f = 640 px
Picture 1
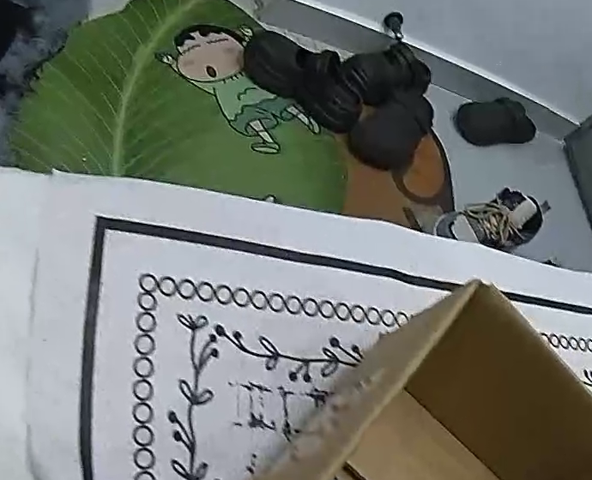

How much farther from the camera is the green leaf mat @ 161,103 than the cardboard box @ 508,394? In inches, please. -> Estimated 28.3 inches.
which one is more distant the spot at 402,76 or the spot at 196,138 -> I think the spot at 402,76.
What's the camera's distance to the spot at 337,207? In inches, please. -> Somewhere near 43.0 inches.
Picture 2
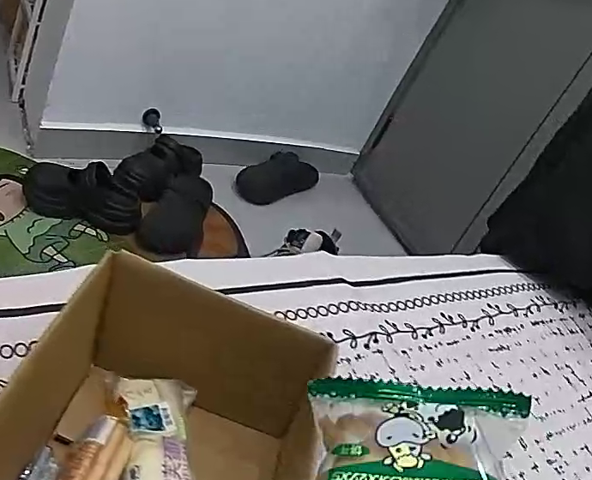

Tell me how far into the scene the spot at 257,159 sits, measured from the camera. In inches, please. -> 66.2 inches or so.
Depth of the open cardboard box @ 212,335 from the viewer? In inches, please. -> 15.3 inches, roughly.
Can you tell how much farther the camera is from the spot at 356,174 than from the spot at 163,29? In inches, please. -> My estimate is 20.7 inches.
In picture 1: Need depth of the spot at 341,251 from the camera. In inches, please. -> Roughly 15.7 inches.
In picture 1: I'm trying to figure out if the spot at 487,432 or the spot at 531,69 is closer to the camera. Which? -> Should be the spot at 487,432.
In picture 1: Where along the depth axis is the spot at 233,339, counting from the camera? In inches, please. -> The camera is 13.2 inches from the spot at 233,339.
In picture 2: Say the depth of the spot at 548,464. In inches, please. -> 19.2 inches from the camera.
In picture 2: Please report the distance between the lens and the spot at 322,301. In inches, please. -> That's 22.0 inches.
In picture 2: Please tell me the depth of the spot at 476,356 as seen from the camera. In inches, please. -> That's 22.7 inches.
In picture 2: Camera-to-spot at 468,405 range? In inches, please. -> 6.1 inches or so.
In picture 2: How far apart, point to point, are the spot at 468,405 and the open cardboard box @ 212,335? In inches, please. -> 10.0 inches
